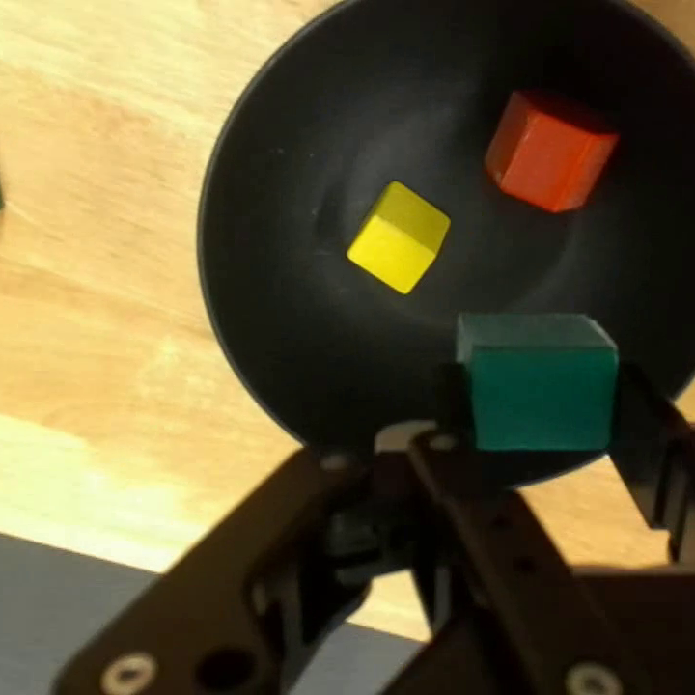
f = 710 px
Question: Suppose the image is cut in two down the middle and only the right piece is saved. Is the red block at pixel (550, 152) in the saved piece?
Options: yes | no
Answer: yes

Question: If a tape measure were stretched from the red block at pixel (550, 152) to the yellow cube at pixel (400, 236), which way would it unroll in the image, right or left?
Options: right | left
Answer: left

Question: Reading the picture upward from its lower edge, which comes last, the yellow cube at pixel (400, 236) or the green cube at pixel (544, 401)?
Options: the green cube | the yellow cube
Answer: the yellow cube

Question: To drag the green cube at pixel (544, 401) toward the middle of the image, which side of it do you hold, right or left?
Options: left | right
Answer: left

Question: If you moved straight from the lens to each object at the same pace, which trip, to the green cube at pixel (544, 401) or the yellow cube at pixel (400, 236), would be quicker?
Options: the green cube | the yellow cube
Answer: the green cube

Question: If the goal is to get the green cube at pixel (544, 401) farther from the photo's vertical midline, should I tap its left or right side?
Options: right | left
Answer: left

